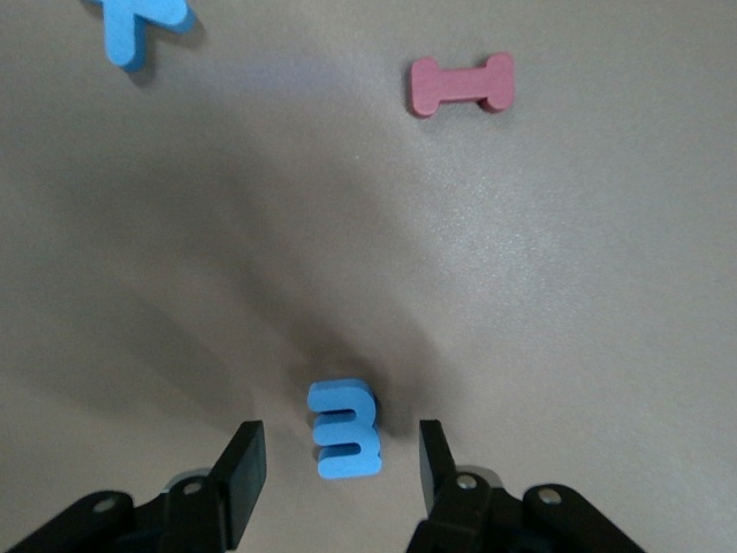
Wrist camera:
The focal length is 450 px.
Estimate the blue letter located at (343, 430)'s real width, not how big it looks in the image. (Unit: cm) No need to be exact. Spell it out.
two centimetres
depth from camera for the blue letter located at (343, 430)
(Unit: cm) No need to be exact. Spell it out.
sixteen centimetres
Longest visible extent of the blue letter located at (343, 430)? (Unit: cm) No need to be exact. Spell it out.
four centimetres
